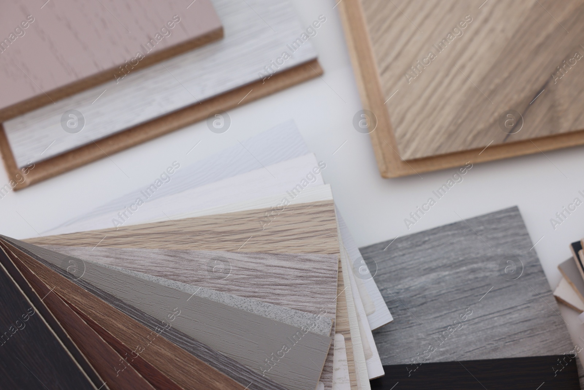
- sensor-to-speckled gray swatch located at (467, 295) distance: 26.6 centimetres
- camera range to the white wood plank sample located at (232, 272): 22.0 centimetres
- the spot at (572, 156) observed depth: 28.3 centimetres
- depth to the spot at (113, 310): 19.9 centimetres
- depth order the spot at (431, 330) vs the spot at (100, 319) - farther: the spot at (431, 330)
- the white wood plank sample located at (232, 272) to the spot at (431, 330) straight line: 10.4 centimetres
